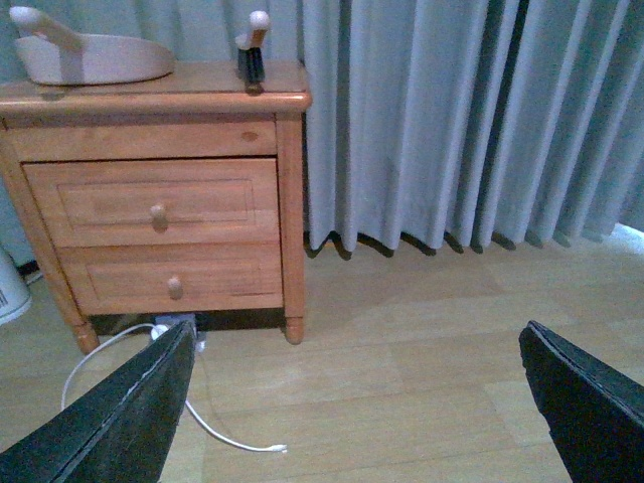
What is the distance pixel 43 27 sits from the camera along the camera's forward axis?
51.1cm

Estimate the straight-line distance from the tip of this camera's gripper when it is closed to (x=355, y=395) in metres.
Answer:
0.696

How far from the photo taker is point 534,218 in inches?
42.79

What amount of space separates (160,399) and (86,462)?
0.068ft

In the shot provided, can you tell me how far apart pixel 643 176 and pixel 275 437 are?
1.117m

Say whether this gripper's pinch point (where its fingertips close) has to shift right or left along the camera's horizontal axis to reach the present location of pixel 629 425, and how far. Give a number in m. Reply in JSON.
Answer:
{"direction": "right", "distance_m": 0.046}

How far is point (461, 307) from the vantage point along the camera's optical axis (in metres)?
0.962

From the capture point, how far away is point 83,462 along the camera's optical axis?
6.2 centimetres

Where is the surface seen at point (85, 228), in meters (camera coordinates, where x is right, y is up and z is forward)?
(-0.391, 0.028, 0.655)

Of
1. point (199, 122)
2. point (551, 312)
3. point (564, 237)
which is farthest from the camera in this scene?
point (564, 237)

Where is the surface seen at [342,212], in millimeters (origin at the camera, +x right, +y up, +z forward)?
(51, 84, 1014)

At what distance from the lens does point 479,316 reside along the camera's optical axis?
93.4 centimetres

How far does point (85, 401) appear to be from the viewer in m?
0.071

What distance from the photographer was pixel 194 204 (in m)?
0.651

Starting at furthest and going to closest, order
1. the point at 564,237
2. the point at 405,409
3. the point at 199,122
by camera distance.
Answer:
1. the point at 564,237
2. the point at 405,409
3. the point at 199,122

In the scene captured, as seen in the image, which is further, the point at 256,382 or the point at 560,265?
the point at 560,265

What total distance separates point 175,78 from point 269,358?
21.65 inches

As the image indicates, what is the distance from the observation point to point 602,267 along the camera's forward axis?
1099mm

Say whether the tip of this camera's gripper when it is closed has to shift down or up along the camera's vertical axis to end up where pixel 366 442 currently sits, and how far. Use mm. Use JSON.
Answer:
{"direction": "down", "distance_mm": 304}

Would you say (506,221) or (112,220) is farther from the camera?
(506,221)

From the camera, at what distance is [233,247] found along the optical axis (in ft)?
2.288

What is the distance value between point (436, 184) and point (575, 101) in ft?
1.178

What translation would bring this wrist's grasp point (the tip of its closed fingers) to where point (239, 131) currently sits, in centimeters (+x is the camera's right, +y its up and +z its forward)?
(-13.0, 19.3, 49.5)

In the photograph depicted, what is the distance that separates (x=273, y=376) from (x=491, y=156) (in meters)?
0.728

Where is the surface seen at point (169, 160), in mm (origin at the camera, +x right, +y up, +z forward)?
(-235, 132, 614)

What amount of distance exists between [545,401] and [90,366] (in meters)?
0.895

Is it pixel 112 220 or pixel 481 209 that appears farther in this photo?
pixel 481 209
